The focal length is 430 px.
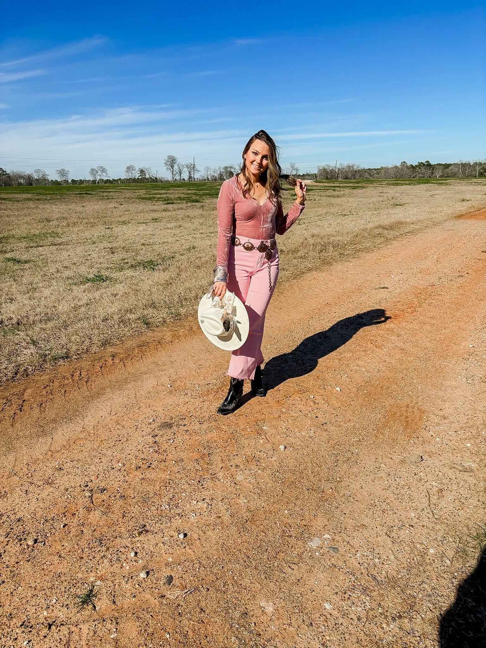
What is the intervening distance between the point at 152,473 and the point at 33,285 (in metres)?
7.66

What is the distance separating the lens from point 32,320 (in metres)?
6.92

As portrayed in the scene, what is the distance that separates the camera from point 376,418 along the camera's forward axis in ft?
12.8

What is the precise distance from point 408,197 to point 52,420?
113 ft

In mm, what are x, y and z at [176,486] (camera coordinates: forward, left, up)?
(3133, 487, -1186)

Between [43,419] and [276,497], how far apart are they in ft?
7.80

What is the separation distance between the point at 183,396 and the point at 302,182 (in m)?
2.38

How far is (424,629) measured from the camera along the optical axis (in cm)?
212

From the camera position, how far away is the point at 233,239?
12.2 feet

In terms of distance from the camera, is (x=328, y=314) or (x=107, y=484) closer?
(x=107, y=484)

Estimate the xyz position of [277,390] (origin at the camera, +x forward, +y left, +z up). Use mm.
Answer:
(4441, -353, -694)

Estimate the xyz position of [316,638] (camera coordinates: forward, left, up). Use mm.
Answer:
(2109, -364, -1548)

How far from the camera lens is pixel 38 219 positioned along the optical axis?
23.6 meters

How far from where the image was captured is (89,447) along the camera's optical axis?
3.62 metres

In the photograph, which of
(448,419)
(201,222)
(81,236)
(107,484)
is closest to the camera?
(107,484)

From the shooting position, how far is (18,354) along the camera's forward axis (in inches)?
217

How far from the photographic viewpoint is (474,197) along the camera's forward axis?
2753 cm

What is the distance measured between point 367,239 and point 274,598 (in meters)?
11.9

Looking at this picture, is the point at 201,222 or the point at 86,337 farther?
the point at 201,222

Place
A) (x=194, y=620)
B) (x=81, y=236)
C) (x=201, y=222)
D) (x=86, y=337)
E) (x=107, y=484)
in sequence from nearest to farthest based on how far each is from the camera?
(x=194, y=620) → (x=107, y=484) → (x=86, y=337) → (x=81, y=236) → (x=201, y=222)

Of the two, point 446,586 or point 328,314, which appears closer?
point 446,586

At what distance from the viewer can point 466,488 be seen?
3.01 meters

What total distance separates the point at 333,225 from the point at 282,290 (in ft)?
31.7
